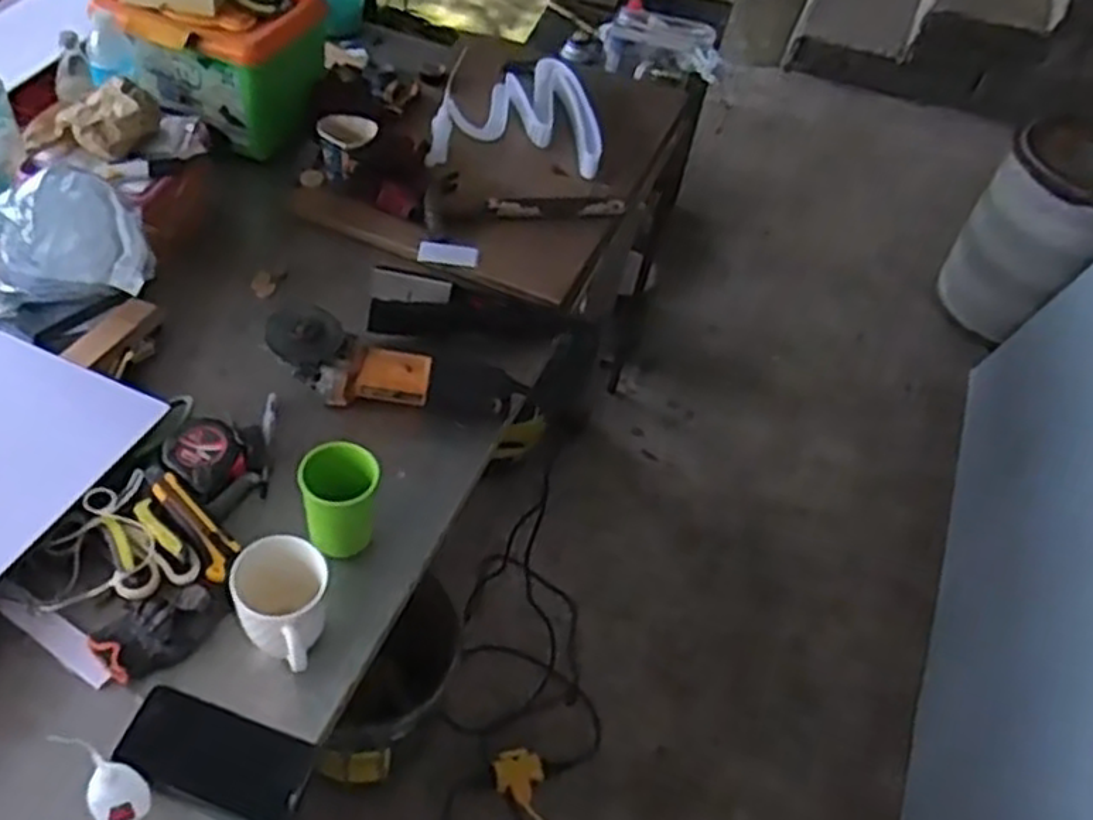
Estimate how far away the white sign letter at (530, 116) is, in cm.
143.7
